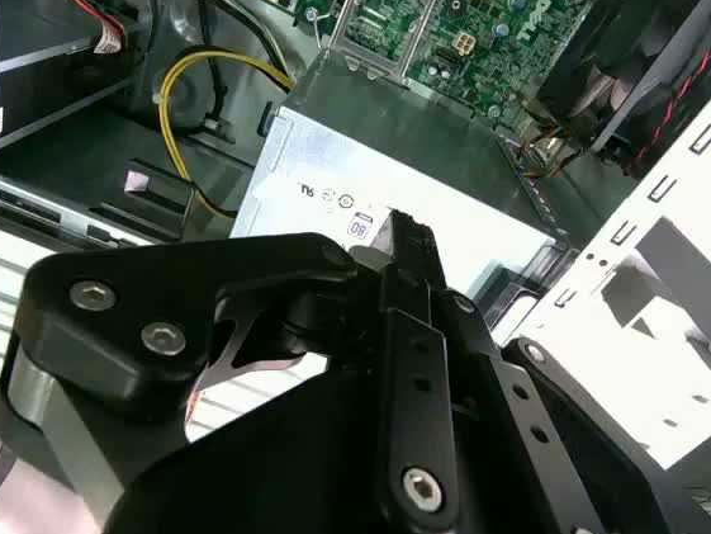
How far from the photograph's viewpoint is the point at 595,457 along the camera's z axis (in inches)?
3.68

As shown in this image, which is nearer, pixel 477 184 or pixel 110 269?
pixel 110 269

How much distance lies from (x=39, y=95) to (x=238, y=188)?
124mm

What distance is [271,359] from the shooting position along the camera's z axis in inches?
4.62

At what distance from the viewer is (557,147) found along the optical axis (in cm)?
29.7

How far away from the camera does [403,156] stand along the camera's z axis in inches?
8.54

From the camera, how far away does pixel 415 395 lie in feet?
0.26

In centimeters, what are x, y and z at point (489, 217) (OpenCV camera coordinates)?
(5.9, -2.2, 21.8)

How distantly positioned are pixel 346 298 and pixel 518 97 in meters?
0.27

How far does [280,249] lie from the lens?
111mm

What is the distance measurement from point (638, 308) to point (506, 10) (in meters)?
0.24

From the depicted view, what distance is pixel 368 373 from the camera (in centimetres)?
9.2

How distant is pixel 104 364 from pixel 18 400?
0.02 m

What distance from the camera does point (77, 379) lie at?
0.240 ft

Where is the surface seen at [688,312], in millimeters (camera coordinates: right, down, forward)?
(213, 29, 312)

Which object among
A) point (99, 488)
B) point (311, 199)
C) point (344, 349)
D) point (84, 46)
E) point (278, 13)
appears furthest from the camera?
point (278, 13)

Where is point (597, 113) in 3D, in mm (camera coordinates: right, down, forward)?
(108, -68, 220)

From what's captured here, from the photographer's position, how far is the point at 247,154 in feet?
1.21

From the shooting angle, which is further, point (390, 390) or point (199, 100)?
point (199, 100)

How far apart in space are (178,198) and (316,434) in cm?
18.0

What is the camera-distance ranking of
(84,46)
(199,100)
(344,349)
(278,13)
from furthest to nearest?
(199,100) > (278,13) > (84,46) > (344,349)

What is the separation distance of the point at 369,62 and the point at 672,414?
1.488 feet

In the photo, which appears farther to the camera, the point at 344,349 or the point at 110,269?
the point at 344,349
